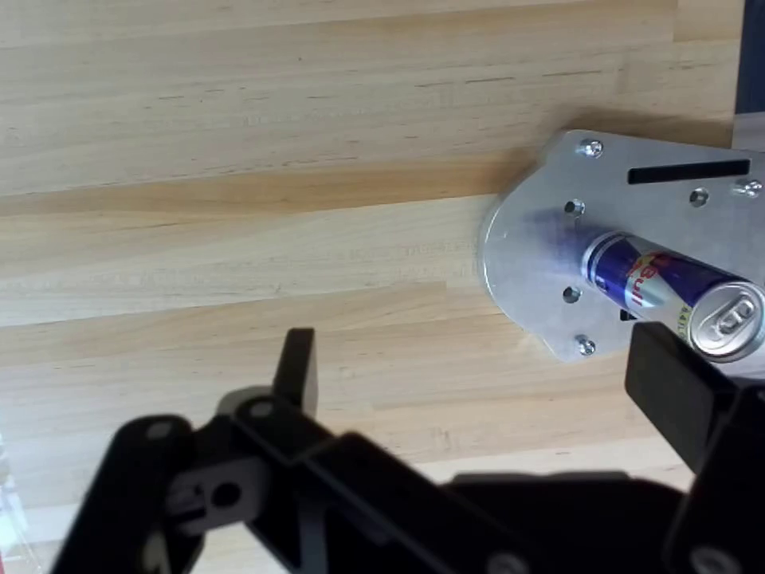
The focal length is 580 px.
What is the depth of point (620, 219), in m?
0.452
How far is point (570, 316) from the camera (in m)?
0.472
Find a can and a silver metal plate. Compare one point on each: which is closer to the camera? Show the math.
Can: at (680, 293), depth: about 34.7 cm
Silver metal plate: at (535, 236), depth: about 45.0 cm
Depths: 34.7 < 45.0
Closer to the camera: can
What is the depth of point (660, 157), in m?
0.441
